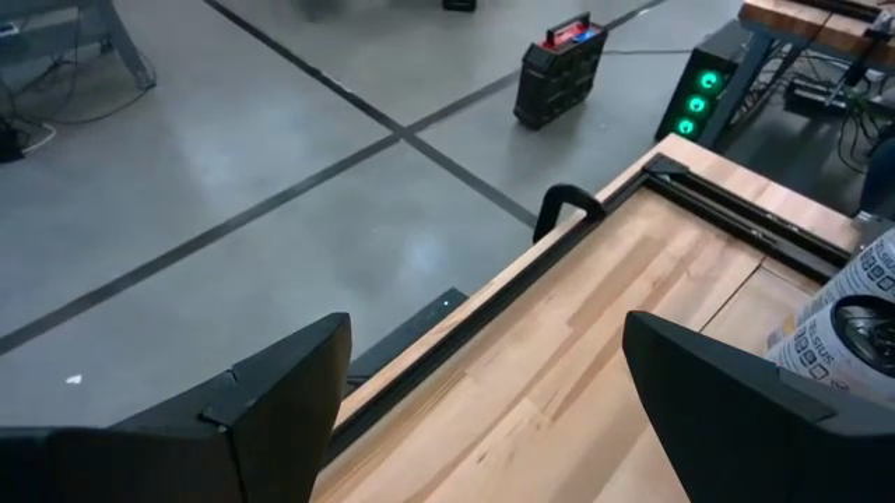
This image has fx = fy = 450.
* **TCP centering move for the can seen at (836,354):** 20.2cm to the right, then 8.0cm down
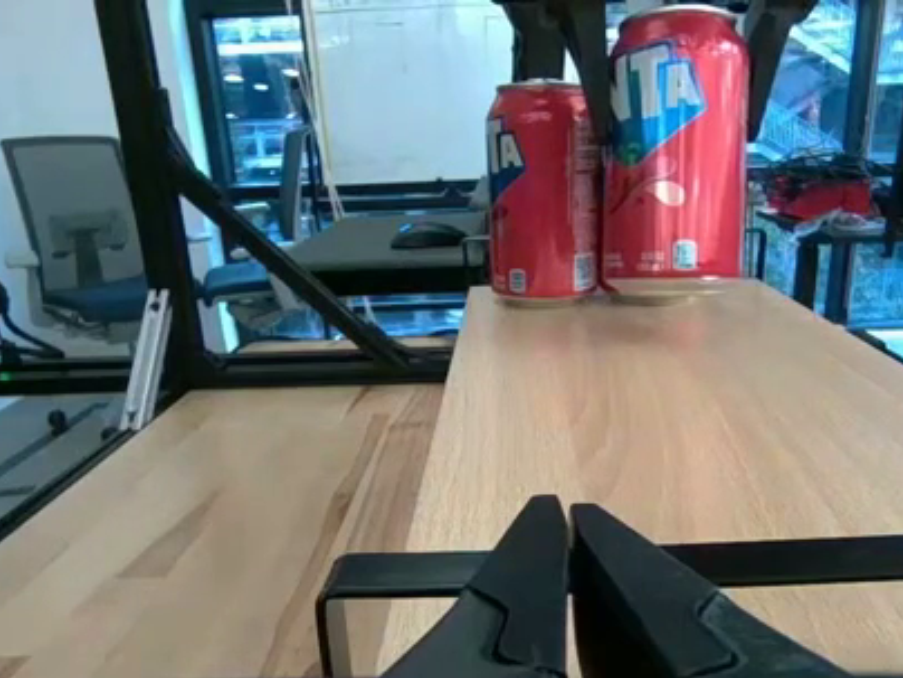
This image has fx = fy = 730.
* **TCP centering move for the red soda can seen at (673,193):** 6.3cm to the right, then 3.0cm up
